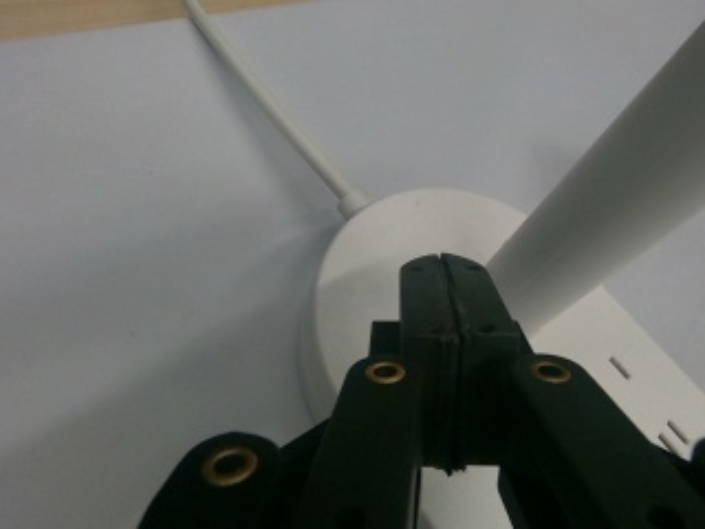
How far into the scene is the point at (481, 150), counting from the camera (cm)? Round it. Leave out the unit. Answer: 22
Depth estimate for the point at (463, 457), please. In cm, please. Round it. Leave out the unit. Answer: 8
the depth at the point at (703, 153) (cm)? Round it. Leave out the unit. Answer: 7
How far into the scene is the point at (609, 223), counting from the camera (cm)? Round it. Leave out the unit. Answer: 8
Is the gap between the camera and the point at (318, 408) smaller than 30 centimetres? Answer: yes
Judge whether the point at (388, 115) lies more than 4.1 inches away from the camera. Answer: yes
